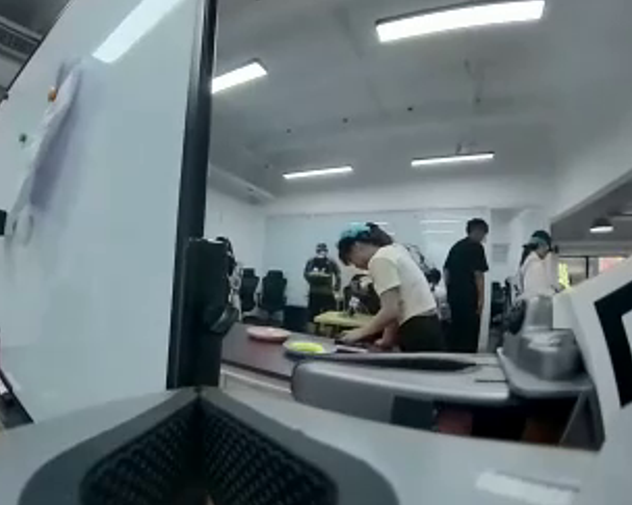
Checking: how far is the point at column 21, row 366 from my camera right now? Approx. 34.9 centimetres.
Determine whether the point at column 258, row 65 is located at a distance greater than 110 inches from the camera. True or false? False.
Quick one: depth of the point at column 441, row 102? Approx. 441.1 centimetres.
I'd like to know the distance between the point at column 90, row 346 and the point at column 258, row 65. Approx. 258.3 centimetres.
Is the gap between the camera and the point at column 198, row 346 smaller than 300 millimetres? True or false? True.
